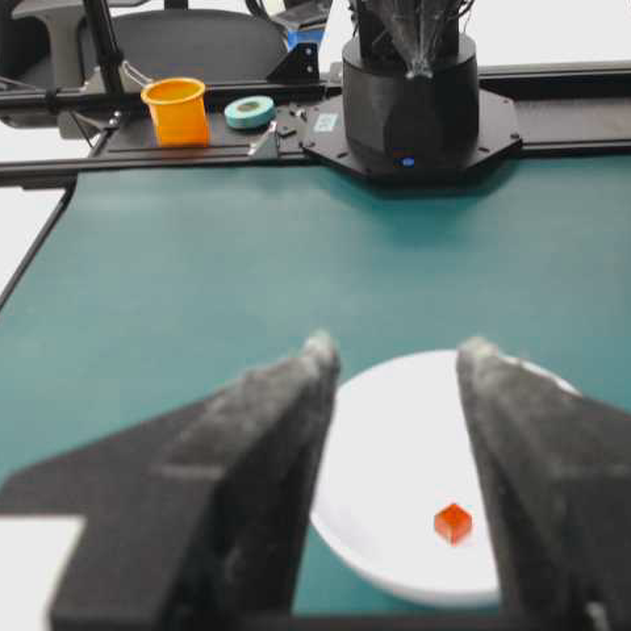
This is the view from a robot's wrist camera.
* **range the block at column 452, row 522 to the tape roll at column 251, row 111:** 0.556m
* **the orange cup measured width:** 0.050m
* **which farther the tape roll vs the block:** The tape roll
